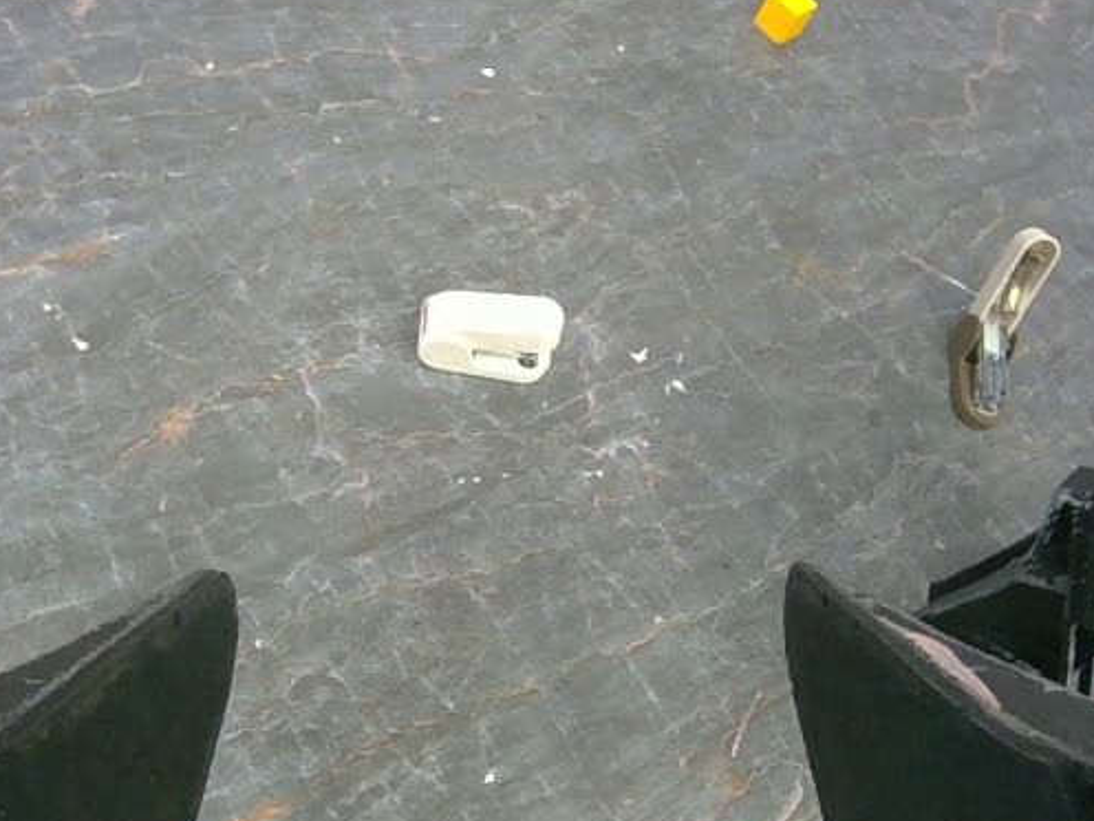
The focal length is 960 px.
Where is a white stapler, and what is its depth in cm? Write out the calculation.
Position in the image: (486, 332)
Edge pixels: (419, 329), (557, 342)
Size in pixels = √((557 − 419)² + (342 − 329)²) = 139 px
Real size ≈ 6.5 cm
Distance from the camera = focal length × real size / size in pixels = 960 × 6.5 / 139 = 44.9 cm
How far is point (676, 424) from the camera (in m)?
0.482
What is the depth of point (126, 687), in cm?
10.6
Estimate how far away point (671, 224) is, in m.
0.543
